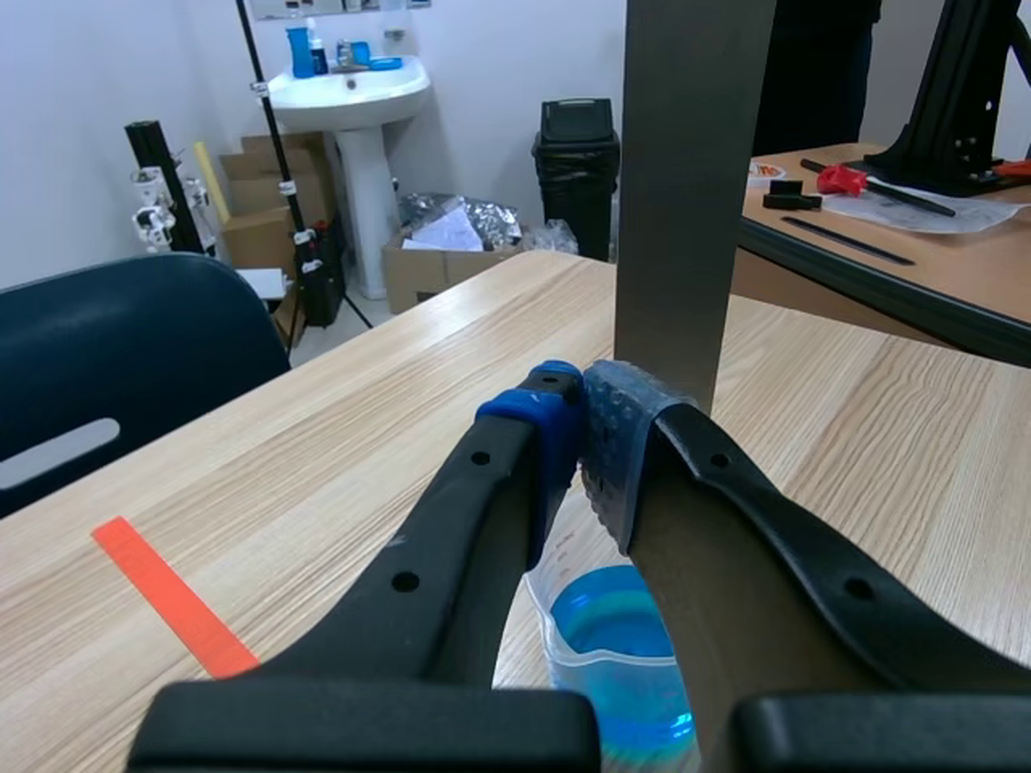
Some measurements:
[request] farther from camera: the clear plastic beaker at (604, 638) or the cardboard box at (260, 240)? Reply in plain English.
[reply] That's the cardboard box.
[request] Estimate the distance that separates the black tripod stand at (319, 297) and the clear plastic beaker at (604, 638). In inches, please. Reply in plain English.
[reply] ~79 inches
